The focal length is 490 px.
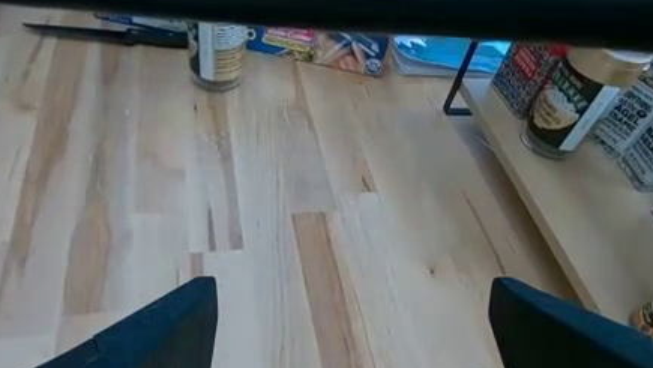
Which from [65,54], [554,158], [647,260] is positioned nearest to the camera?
[647,260]

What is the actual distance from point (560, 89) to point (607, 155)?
107mm

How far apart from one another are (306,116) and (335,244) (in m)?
0.165

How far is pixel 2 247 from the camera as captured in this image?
0.354 meters

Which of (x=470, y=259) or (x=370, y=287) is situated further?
(x=470, y=259)

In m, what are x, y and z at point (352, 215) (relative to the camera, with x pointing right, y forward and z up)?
(0.023, 0.437, -0.029)

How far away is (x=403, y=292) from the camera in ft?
1.288

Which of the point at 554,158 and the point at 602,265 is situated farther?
the point at 554,158

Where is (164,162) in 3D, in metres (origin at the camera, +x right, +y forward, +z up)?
(-0.148, 0.440, 0.019)

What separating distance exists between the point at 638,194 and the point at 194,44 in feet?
1.475

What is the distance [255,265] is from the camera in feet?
1.262

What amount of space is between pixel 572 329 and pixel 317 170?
395mm

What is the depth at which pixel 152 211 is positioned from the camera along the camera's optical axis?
402 mm

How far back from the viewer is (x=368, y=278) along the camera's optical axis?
1.297ft

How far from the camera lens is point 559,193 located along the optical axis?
441 millimetres

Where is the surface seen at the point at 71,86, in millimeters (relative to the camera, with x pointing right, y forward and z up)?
(-258, 486, 98)

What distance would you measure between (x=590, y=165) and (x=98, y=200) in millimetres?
454

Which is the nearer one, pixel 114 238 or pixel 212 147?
pixel 114 238

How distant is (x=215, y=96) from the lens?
0.514m

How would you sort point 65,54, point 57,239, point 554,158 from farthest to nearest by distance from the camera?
point 65,54
point 554,158
point 57,239

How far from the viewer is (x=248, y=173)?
17.72 inches

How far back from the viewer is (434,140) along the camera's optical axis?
0.531 meters

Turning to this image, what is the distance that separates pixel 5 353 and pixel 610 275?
0.445 meters
